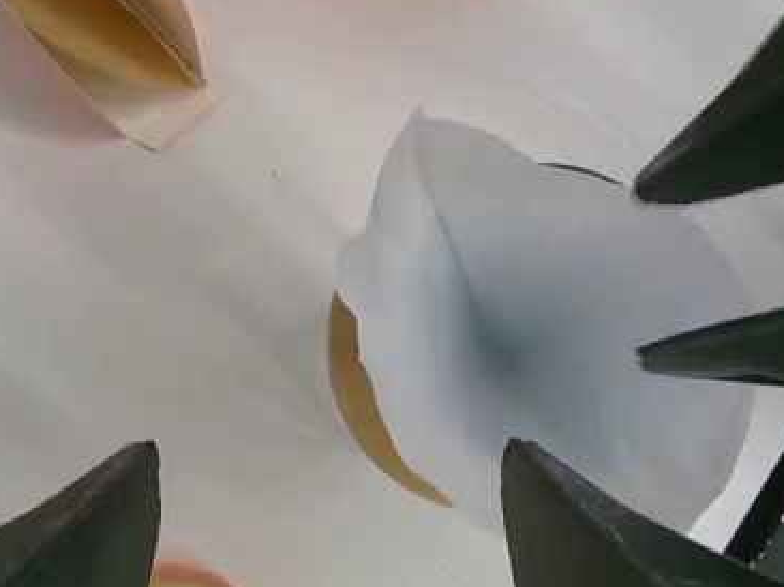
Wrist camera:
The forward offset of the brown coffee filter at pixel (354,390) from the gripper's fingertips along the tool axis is 0.09 metres.
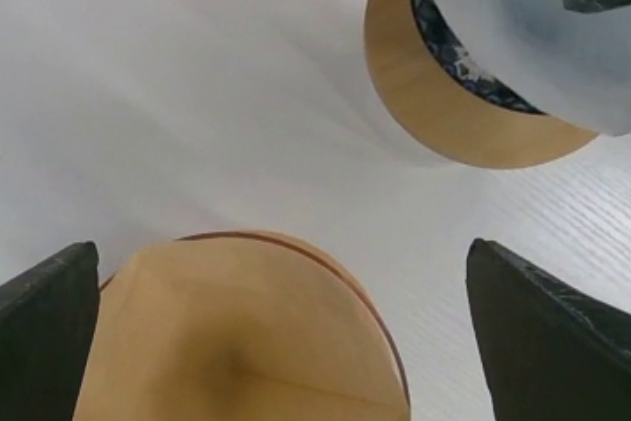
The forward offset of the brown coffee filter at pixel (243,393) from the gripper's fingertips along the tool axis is 0.03 metres.
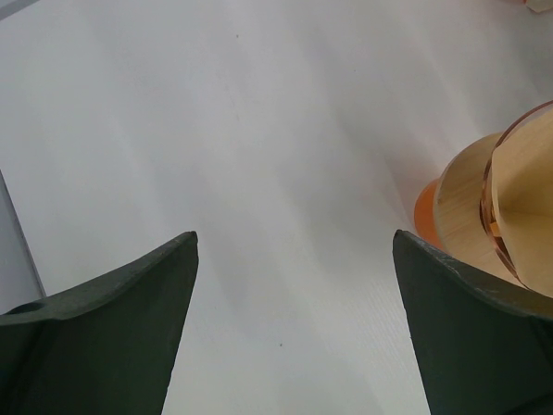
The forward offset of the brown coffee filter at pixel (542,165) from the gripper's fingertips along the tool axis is 0.08 metres.
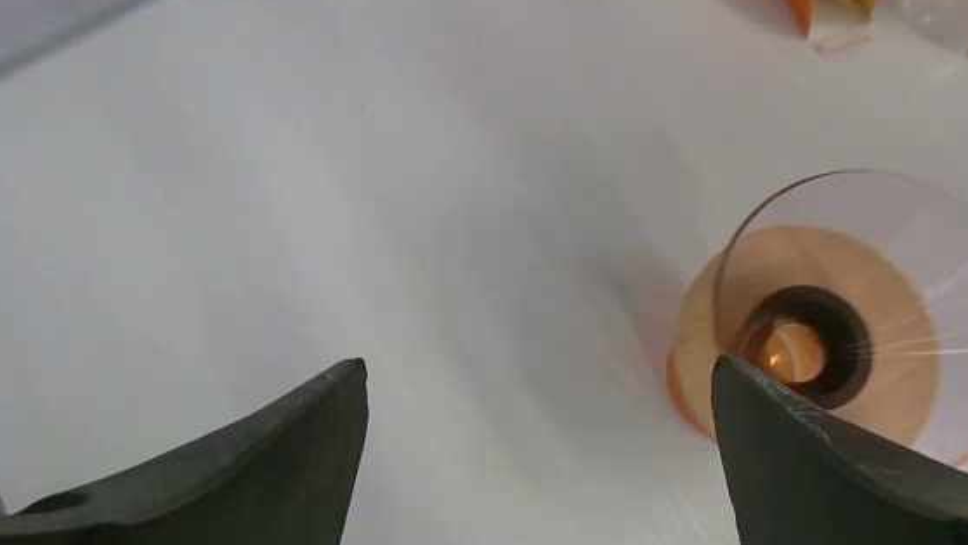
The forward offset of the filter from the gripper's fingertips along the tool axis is 0.12 metres.
